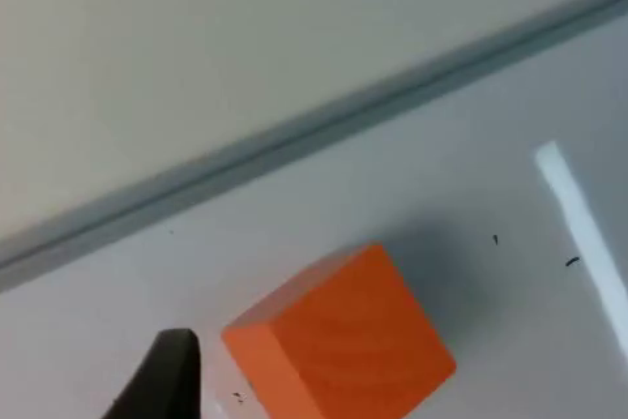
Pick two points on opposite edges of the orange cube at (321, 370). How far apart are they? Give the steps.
Physical span ≈ 6.6 cm
Edge pixels: (262, 407), (421, 308)
Span in pixels = √((421 - 262)² + (407 - 308)²) = 187 px
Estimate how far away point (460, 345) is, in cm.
32.5
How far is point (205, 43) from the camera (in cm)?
33.0
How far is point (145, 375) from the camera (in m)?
0.096
